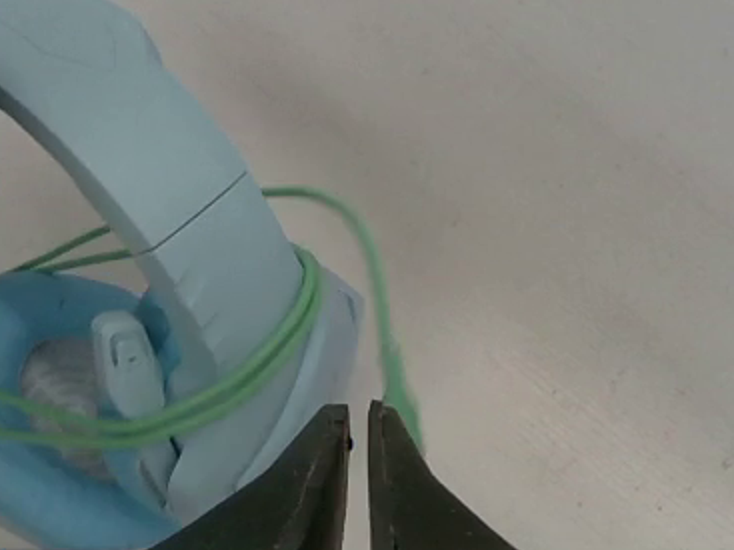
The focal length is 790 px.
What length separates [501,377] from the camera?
0.394m

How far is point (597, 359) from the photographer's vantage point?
38.9cm

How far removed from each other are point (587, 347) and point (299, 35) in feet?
0.775

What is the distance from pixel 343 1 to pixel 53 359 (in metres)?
0.271

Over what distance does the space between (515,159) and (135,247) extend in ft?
0.885

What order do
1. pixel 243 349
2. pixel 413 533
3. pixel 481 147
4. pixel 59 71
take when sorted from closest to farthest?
1. pixel 413 533
2. pixel 59 71
3. pixel 243 349
4. pixel 481 147

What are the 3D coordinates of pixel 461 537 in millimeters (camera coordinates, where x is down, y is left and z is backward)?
(29, -10, -84)

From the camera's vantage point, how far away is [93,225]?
0.447m

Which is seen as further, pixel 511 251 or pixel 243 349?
pixel 511 251

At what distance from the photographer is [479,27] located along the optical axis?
1.443 feet

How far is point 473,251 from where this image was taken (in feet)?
1.349

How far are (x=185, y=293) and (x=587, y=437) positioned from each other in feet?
0.822

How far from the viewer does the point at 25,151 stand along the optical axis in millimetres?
464

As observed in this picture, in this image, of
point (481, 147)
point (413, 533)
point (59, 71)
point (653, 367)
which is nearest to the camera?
point (413, 533)

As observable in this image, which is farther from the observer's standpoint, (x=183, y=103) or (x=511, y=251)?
(x=511, y=251)

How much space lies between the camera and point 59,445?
26.5cm

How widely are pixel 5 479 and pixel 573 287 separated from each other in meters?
0.273

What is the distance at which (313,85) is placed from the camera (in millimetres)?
447

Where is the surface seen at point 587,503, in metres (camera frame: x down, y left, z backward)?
(0.112, -0.108, -0.373)

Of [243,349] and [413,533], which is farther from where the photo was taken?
[243,349]

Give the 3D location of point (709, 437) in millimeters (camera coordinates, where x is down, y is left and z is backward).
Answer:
(79, -167, -372)

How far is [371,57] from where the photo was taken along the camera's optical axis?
1.461 feet

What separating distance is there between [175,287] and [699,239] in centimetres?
29.5
